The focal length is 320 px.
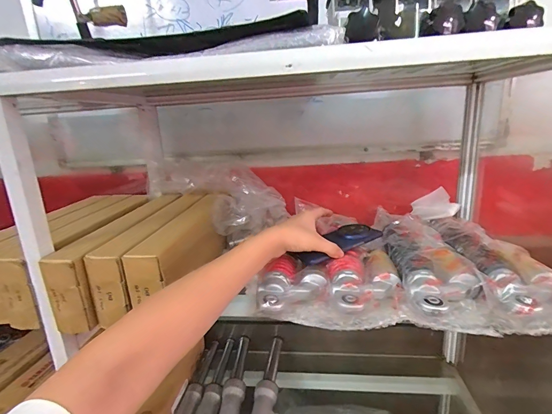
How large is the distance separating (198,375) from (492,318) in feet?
2.182

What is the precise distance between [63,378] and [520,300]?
0.507 m

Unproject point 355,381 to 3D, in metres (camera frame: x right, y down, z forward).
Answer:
(0.200, 0.438, 0.808)

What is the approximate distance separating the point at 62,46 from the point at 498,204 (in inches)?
32.36

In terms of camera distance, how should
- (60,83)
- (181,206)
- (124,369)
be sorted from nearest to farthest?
(124,369) < (60,83) < (181,206)

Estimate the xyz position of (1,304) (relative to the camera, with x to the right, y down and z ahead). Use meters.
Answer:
(-0.407, 0.145, 0.476)

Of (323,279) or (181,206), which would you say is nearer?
(323,279)

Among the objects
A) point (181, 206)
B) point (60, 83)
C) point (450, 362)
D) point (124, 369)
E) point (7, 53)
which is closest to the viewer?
point (124, 369)

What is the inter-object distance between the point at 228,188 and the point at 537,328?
59.0 centimetres

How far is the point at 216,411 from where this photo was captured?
70.2cm

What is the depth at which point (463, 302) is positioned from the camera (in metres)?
0.450

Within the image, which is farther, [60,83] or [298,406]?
[298,406]

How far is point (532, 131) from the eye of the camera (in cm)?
76.2

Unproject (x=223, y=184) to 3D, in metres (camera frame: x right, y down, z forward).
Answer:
(-0.121, -0.051, 0.739)

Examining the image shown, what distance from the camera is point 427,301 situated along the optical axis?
420 mm

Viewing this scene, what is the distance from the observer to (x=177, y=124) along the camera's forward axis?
79.7cm

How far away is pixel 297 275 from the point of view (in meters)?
0.503

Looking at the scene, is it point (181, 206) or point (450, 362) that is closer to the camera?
point (181, 206)

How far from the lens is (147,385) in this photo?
31.0 centimetres

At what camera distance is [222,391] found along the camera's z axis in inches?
28.84

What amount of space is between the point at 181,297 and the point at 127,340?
68 millimetres

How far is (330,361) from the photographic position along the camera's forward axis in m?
0.867

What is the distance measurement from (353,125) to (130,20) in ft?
2.192
